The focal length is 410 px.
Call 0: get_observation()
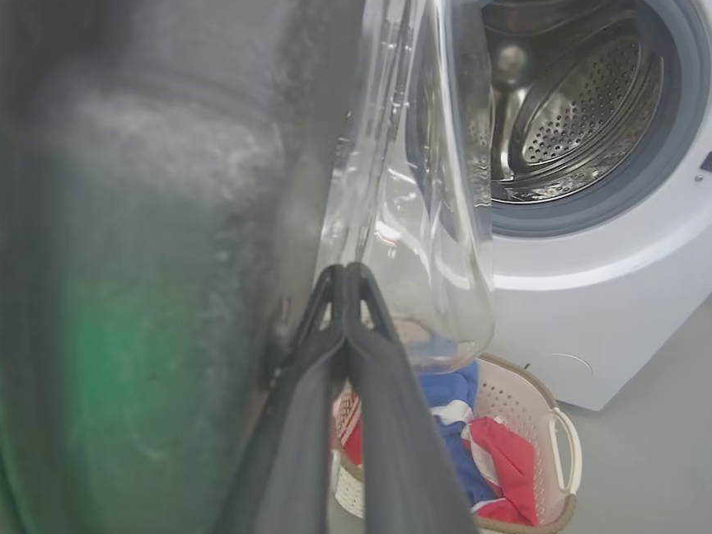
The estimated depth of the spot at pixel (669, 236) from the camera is 50 cm.
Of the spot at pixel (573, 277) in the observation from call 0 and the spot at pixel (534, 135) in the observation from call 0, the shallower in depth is the spot at pixel (573, 277) in the observation from call 0.
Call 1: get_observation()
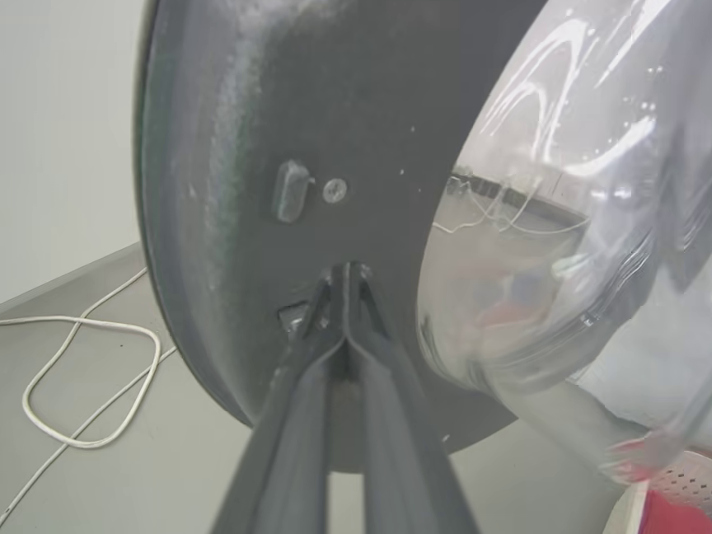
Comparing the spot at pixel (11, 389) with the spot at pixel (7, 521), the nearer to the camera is the spot at pixel (7, 521).
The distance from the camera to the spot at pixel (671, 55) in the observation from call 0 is 40 cm.
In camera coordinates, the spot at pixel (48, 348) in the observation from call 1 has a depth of 71 cm.
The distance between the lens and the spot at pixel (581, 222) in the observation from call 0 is 53 cm.
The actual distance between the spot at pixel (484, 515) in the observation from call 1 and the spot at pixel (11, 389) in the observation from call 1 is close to 74 cm.
